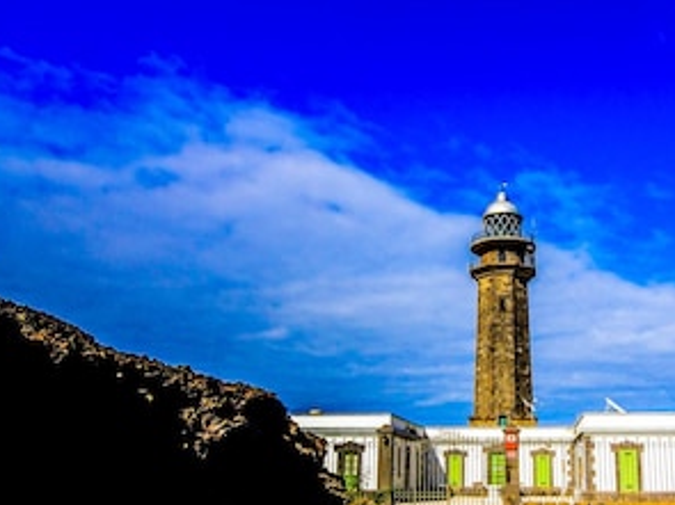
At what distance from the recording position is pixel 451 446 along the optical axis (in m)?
35.7

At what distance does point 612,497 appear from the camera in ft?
93.4

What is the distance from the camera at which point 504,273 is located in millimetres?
39949

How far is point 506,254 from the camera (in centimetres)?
4044

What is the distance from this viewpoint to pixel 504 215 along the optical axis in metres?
41.3

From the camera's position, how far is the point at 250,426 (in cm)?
1756

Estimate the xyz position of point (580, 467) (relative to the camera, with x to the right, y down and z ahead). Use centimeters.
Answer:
(1174, 1045, 3057)

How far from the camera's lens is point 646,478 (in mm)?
28496

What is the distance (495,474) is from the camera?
34.2 m

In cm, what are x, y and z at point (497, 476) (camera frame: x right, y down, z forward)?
(850, 1191, 3409)

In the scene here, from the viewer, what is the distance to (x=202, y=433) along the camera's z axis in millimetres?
16255
